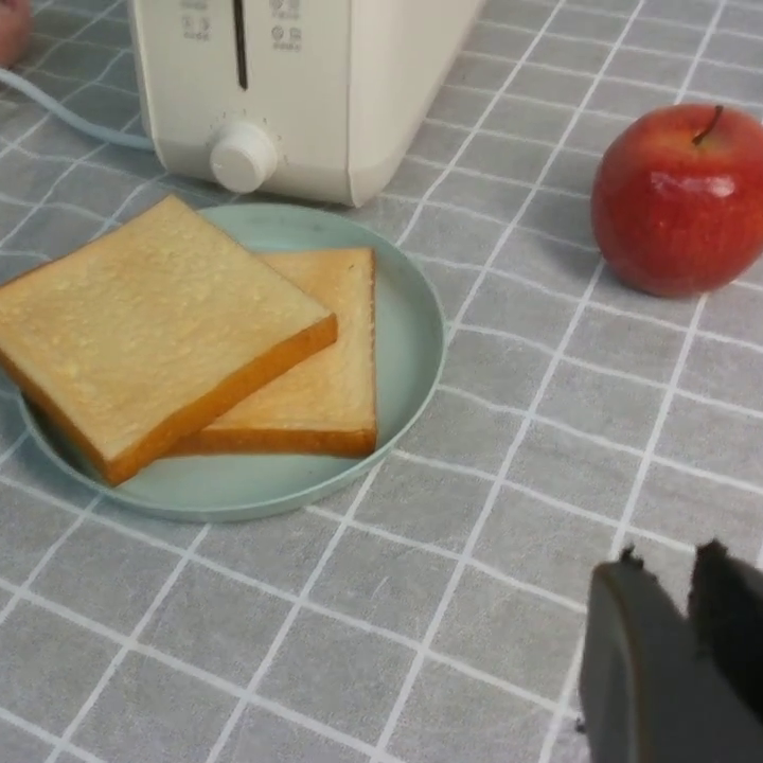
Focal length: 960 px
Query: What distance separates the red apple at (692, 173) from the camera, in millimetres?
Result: Around 396 millimetres
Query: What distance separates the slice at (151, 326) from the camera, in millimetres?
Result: Around 399 millimetres
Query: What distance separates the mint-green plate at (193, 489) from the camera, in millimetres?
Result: Around 383 millimetres
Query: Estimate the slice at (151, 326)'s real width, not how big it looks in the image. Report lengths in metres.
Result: Around 0.116 metres
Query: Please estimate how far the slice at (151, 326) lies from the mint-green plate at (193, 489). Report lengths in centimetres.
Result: Around 7.0 centimetres
